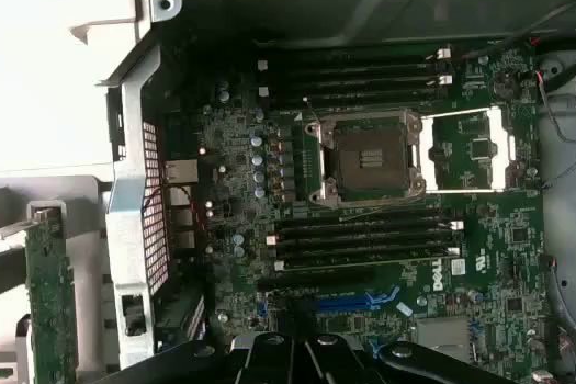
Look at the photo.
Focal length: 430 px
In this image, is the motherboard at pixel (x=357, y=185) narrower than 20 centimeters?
No.
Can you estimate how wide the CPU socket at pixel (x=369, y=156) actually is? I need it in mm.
80 millimeters.
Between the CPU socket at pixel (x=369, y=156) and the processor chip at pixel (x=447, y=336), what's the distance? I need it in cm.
16.2 centimeters.
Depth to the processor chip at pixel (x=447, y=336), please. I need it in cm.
35.3 centimeters.
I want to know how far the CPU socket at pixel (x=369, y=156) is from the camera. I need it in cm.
35.1 centimeters.
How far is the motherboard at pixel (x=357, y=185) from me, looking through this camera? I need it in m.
0.351 meters.
